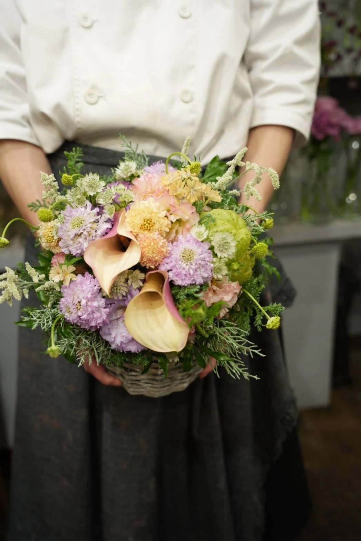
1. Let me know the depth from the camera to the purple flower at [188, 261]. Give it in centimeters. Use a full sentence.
The purple flower at [188, 261] has a depth from the camera of 83.2 cm.
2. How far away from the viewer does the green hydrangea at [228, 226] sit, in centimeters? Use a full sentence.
Looking through the camera, the green hydrangea at [228, 226] is about 86.0 cm away.
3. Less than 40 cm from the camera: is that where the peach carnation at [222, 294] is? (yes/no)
No.
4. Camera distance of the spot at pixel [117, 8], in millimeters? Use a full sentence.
The spot at pixel [117, 8] has a depth from the camera of 1053 mm.
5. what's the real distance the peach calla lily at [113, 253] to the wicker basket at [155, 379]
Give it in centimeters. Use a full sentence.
The distance from the peach calla lily at [113, 253] to the wicker basket at [155, 379] is 20.3 cm.
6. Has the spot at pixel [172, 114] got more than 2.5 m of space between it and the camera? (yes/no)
No.
